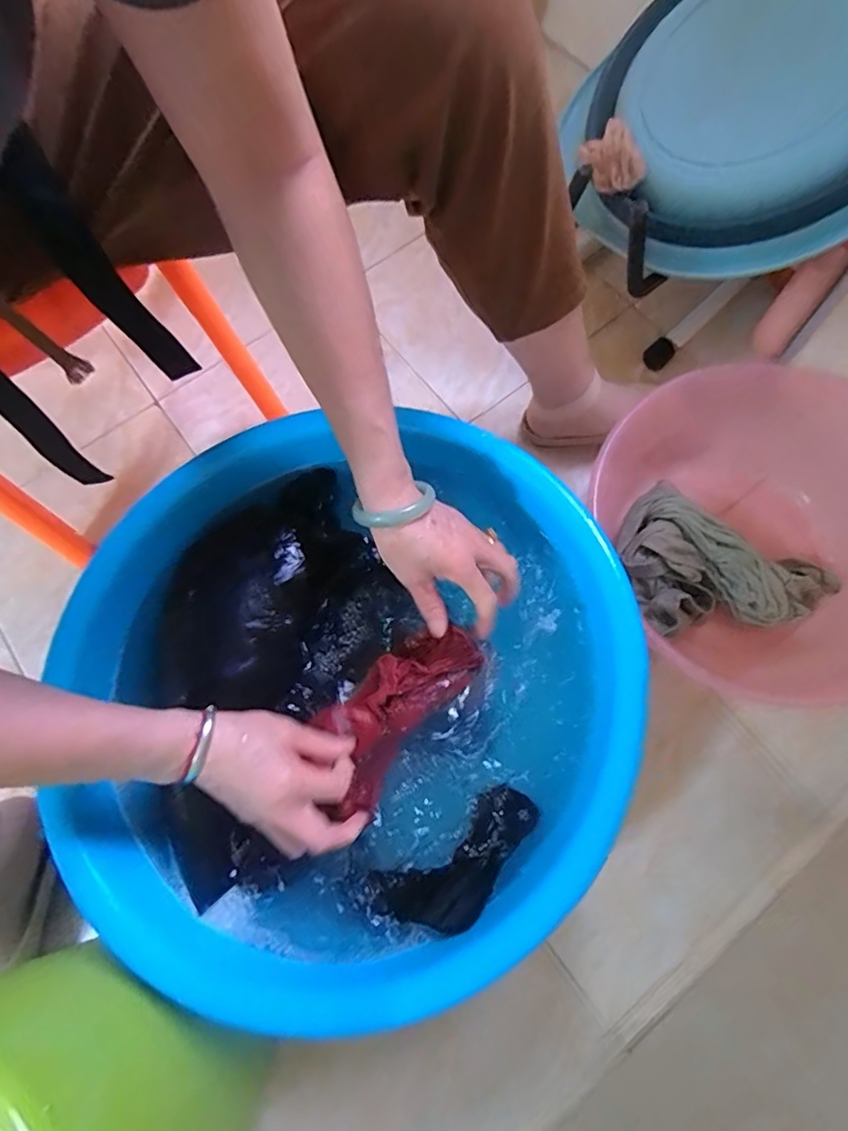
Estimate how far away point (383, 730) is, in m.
0.47
